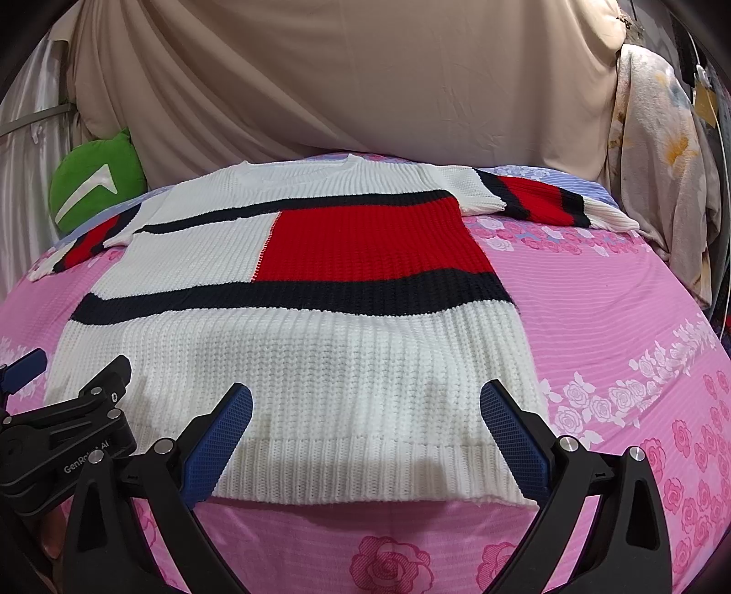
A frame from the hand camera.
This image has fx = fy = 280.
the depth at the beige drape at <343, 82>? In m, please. 0.409
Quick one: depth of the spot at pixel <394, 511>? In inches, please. 4.2
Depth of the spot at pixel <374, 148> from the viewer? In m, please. 0.523
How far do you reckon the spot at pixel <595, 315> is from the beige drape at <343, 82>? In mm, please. 546
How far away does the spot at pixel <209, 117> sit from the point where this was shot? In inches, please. 17.8
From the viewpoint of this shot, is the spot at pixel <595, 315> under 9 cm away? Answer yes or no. No
